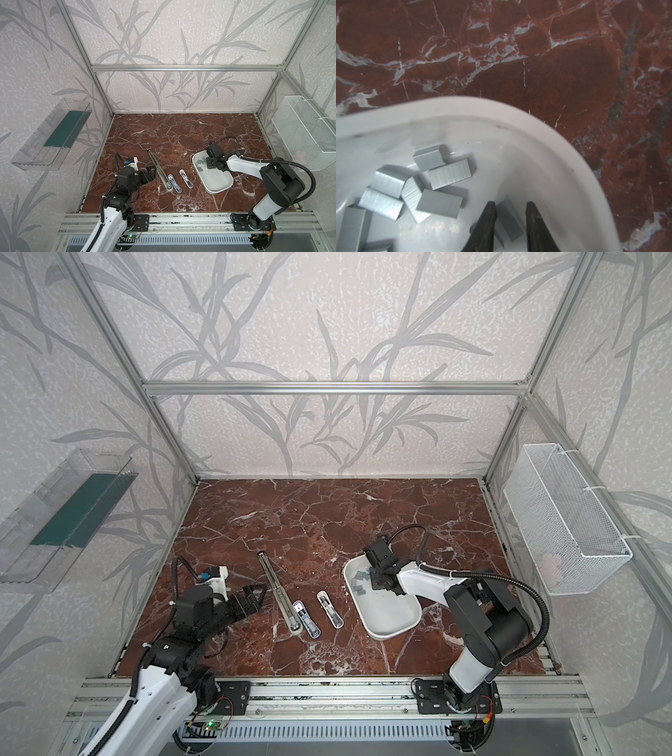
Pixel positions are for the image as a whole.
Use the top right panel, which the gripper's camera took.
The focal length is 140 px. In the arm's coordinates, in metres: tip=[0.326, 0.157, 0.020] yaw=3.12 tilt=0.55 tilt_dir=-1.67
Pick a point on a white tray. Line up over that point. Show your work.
White tray: at (509, 113)
Where the gripper would land: (506, 203)
Gap right in the picture ≈ -0.002 m
Gap up in the picture ≈ 0.050 m
Picture right, in the arm's axes = (cos(yaw), sin(yaw)) = (cos(3.12), sin(3.12)) = (-1.000, 0.022)
Picture up, in the arm's axes = (-sin(yaw), cos(yaw)) = (-0.022, -1.000)
Move = gap right · picture right + gap up · picture up = -0.002 · (-1.000, 0.022) + 0.050 · (-0.022, -1.000) = (0.001, -0.050) m
Target = tip + move = (0.326, 0.157) + (0.001, -0.050) = (0.327, 0.107) m
Length of the move = √(0.001² + (-0.050)²) = 0.050 m
Already lined up (within 0.02 m)? 0.050 ≥ 0.02, so no
